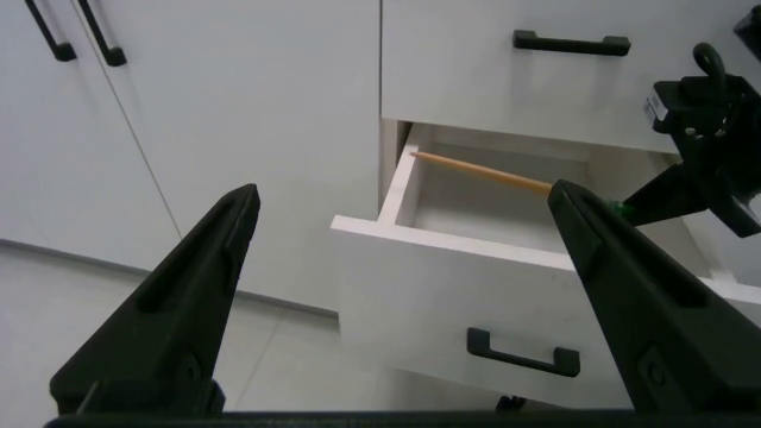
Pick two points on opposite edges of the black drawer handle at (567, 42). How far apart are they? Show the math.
Physical span: about 10.4 cm
Opposite edges: (512, 39), (629, 47)
Apparent span = sqrt((629 - 512)^2 + (47 - 39)^2) = 117 px
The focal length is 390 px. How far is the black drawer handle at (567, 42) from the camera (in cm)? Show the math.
Depth = focal length * physical span / apparent span = 390 * 10.4 / 117 = 34.7 cm
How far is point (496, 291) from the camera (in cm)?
33.9
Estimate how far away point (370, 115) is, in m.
0.478
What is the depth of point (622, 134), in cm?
42.8
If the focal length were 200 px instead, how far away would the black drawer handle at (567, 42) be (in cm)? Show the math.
Depth = focal length * physical span / apparent span = 200 * 10.4 / 117 = 17.8 cm
